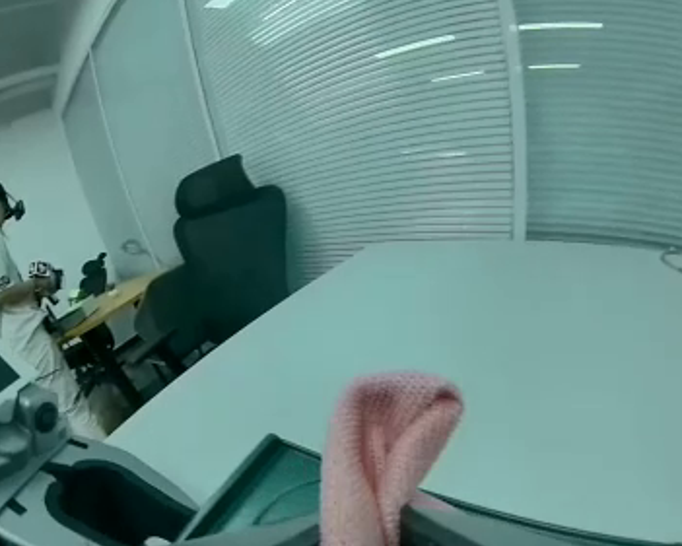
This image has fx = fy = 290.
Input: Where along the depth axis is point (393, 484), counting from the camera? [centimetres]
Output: 7.5 centimetres
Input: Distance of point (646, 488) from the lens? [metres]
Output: 0.102 metres
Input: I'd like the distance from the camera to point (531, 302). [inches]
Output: 14.9 inches
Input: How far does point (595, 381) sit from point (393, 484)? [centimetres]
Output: 27.4 centimetres
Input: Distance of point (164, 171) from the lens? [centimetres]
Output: 143.3 centimetres
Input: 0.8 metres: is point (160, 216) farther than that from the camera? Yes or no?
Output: Yes
